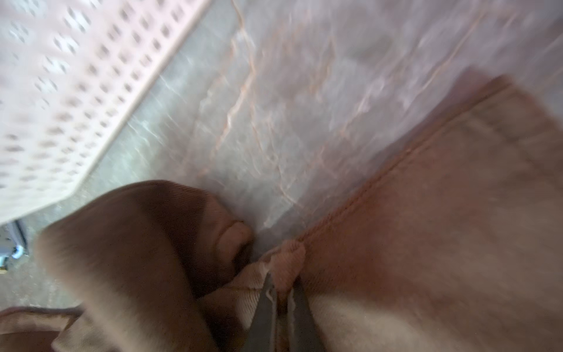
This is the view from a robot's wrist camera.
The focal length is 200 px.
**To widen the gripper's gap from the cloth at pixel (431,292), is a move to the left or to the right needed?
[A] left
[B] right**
A

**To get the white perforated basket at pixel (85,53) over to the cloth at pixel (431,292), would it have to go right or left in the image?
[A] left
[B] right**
B

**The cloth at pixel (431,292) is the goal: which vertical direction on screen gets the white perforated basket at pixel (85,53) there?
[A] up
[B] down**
B

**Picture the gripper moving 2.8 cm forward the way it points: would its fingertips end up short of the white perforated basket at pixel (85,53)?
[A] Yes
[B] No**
A

